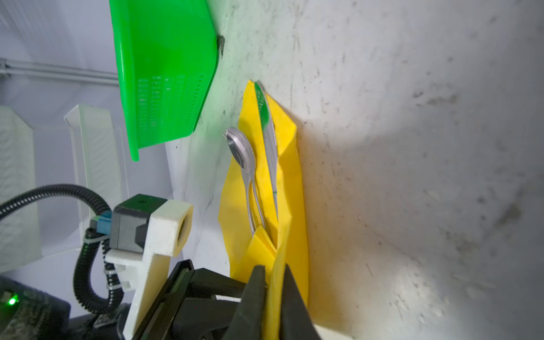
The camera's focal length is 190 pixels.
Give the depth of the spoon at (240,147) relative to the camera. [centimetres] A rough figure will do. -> 17
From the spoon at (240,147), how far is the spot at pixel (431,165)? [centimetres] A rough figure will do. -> 13
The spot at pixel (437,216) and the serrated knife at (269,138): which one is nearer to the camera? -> spot at pixel (437,216)
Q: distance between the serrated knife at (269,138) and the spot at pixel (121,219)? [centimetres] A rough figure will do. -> 12
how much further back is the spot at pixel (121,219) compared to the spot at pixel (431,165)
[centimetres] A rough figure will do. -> 5
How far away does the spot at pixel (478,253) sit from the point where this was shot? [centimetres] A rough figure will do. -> 7
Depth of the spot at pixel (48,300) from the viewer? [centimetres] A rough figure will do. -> 14
